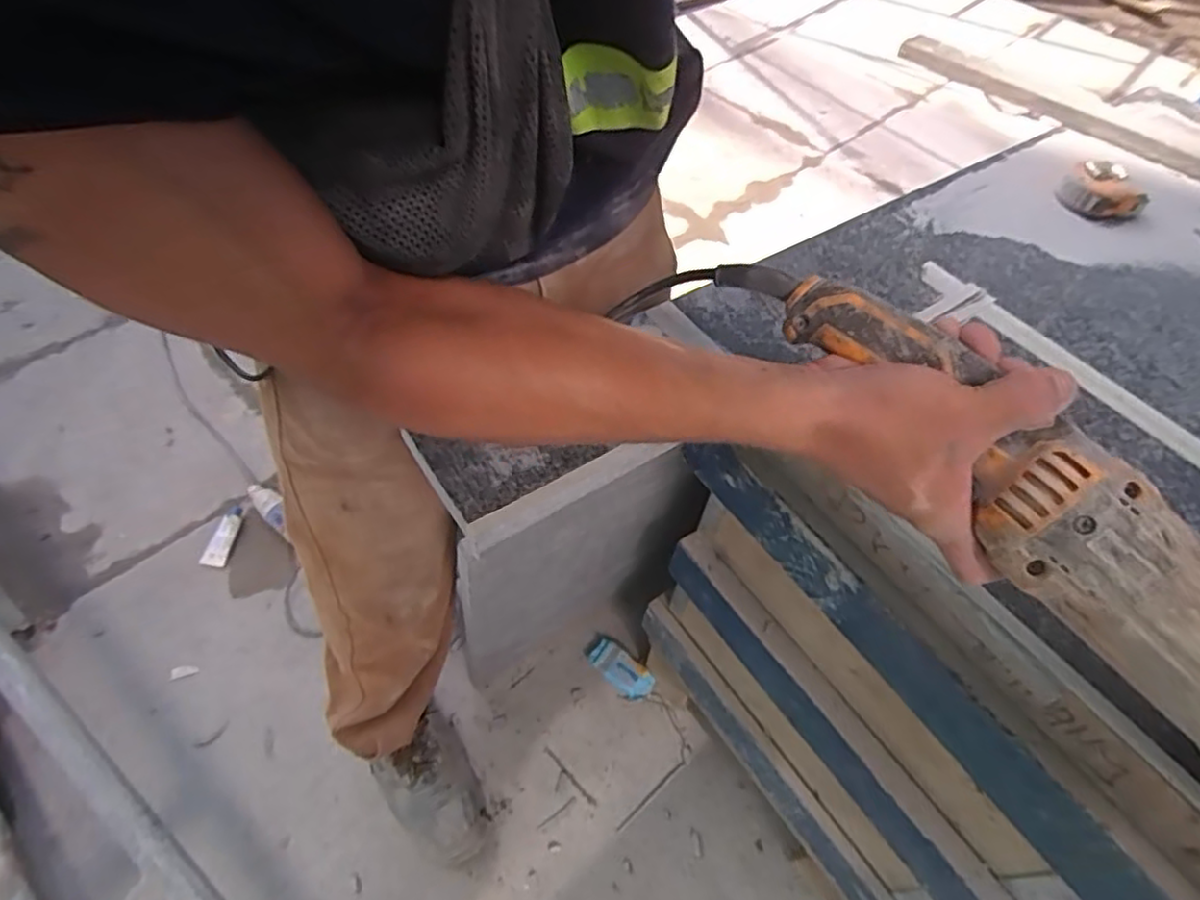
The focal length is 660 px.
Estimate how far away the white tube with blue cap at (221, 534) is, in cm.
118.4
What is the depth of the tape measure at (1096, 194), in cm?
60.7
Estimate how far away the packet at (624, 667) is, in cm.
108.6
